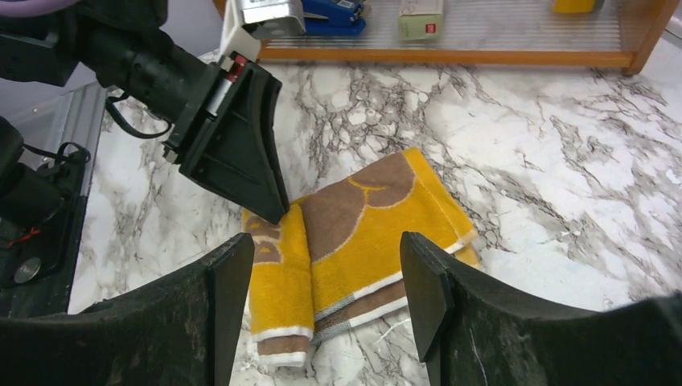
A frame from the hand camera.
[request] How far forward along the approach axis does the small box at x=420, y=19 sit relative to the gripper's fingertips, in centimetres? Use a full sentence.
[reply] Depth-wise, along the approach, the small box at x=420, y=19 lies in front of the fingers by 36.0 centimetres.
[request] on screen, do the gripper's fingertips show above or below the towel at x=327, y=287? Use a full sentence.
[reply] In the picture, the gripper's fingertips are above the towel at x=327, y=287.
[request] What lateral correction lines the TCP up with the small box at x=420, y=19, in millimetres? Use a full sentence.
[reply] Compared with the fingertips, the small box at x=420, y=19 sits off to the side by 106 millimetres to the right.
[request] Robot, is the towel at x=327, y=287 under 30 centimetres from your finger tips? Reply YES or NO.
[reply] YES
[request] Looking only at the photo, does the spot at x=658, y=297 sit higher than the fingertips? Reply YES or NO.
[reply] NO.
